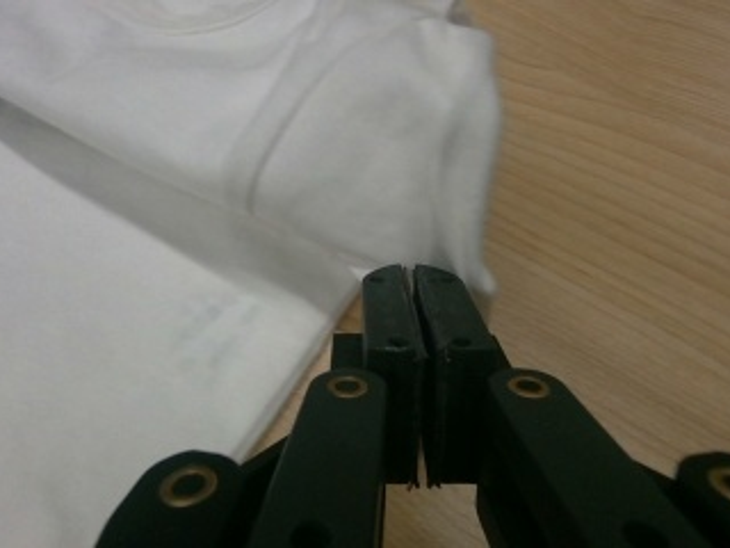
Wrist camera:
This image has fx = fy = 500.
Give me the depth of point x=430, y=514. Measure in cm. 11.6 cm
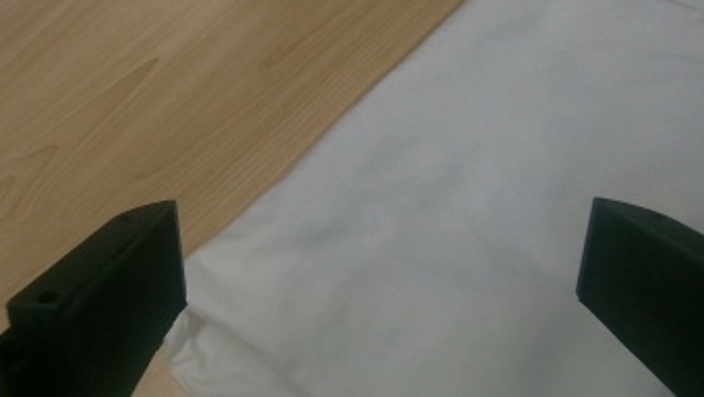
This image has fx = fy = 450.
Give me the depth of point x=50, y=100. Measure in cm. 23.9 cm
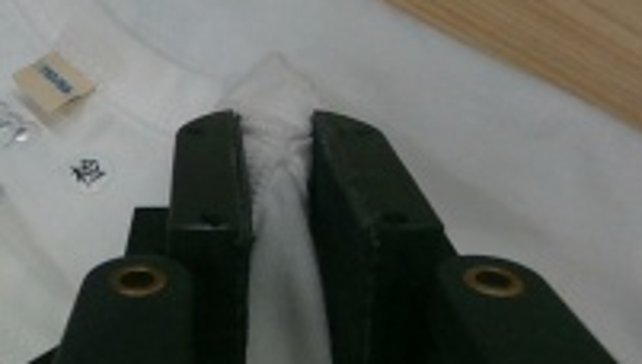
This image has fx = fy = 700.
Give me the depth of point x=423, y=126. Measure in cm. 15.0 cm
